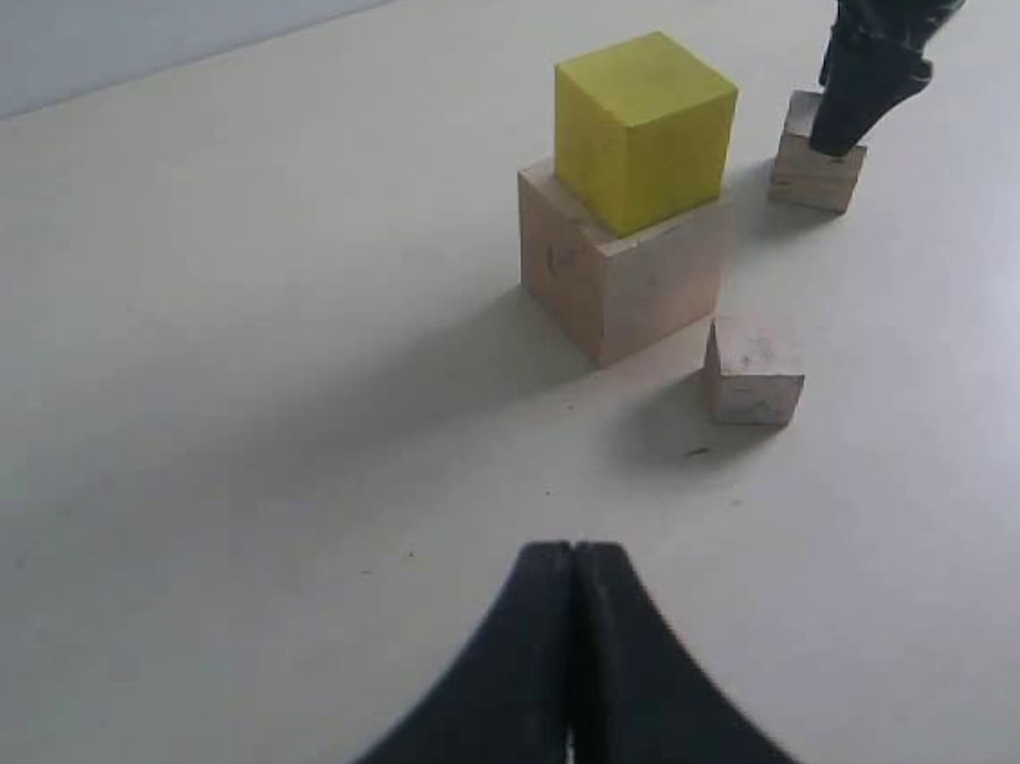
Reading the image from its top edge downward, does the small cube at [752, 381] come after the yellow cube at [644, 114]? yes
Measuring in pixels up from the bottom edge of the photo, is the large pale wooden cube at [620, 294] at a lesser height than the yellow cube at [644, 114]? yes
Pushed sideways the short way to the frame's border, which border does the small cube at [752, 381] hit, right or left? right
